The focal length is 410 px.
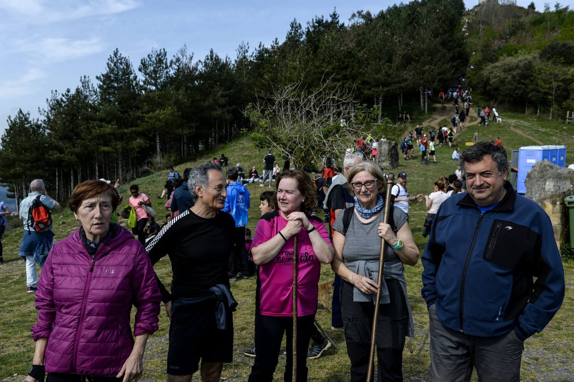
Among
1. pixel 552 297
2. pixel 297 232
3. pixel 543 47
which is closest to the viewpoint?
pixel 552 297

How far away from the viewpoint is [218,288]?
2900 mm

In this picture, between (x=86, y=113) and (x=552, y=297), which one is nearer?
(x=552, y=297)

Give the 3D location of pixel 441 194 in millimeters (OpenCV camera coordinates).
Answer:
(3310, 77, 8836)

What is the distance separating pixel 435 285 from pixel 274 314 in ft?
3.70

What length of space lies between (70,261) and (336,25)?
60.7m

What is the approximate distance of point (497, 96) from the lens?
166 ft

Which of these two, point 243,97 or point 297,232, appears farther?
point 243,97

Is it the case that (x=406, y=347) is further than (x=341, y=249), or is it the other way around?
(x=406, y=347)

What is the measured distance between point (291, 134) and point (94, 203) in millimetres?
10843

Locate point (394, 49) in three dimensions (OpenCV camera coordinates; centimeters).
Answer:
(1308, -1721, 5022)

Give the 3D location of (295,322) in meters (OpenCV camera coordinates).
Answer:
(0.06, 0.92, 2.89)

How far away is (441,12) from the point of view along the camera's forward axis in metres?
58.8

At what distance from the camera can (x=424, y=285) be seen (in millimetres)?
2842

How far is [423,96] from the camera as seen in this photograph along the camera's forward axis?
49.6 metres

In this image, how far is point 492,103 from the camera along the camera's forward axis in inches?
1996

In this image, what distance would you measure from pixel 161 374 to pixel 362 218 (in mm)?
2664

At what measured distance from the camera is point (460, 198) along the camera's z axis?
2.70 metres

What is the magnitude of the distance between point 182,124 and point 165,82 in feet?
20.2

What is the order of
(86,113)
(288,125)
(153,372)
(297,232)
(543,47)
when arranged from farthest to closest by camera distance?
(543,47), (86,113), (288,125), (153,372), (297,232)

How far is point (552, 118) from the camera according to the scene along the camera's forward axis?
141 feet

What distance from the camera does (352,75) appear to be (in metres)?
44.4

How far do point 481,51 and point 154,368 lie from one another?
6805cm
